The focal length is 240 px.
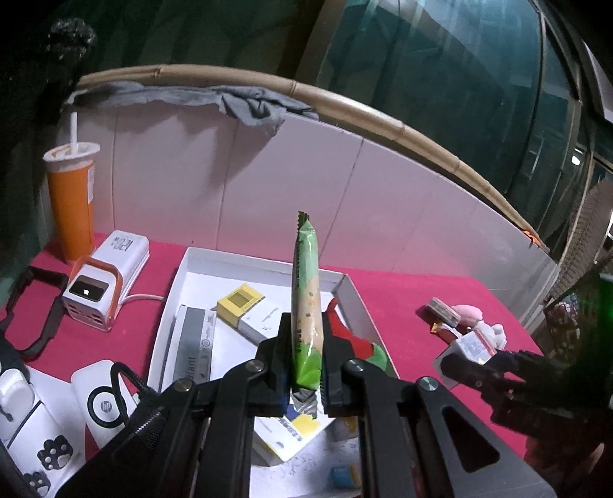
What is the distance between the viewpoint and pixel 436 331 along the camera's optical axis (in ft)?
1.23

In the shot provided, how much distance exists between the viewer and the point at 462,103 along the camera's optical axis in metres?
0.54

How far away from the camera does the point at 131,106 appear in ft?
0.71

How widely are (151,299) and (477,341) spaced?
14.05 inches

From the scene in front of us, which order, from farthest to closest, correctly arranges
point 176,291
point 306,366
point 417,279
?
point 417,279, point 176,291, point 306,366

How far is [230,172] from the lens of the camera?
324 mm

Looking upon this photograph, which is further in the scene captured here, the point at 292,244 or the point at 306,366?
the point at 292,244

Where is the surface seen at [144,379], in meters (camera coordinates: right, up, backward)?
(-0.160, -0.121, -0.171)

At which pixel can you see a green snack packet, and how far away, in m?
[304, 302], 0.094 m

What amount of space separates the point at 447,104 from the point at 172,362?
910 millimetres

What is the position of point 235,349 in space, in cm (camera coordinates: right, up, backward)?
(-7.9, -10.4, -24.4)

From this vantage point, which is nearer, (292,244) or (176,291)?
(176,291)

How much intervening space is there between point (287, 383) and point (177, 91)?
0.36 m

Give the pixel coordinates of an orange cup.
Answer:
(72, 199)

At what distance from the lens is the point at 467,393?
267 millimetres

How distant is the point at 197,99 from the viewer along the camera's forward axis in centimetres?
24.5

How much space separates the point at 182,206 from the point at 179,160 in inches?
2.92

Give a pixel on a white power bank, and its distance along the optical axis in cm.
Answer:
[105,279], 19.7 cm

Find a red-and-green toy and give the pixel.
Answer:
(356, 340)

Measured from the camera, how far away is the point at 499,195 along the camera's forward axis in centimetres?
55.9

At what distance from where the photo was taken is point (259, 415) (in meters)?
0.06
